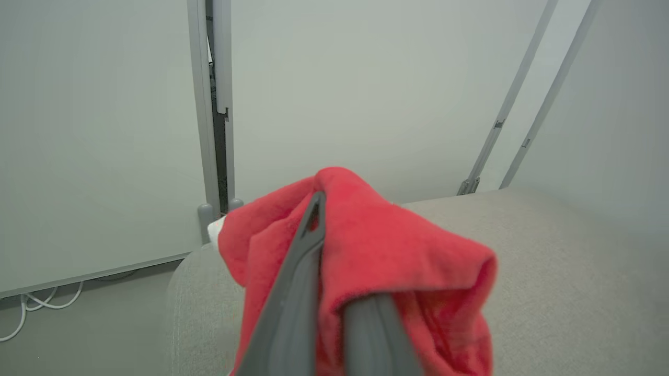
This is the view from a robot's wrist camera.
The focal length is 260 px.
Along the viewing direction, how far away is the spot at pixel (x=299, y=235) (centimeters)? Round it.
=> 8 centimeters
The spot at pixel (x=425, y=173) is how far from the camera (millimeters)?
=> 1034 millimeters
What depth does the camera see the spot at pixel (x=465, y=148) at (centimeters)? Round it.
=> 106 centimeters
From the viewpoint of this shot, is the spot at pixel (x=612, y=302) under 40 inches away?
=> yes
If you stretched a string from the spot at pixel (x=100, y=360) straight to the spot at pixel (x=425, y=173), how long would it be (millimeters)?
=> 1118 millimeters
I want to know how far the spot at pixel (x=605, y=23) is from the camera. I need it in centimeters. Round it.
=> 71 centimeters
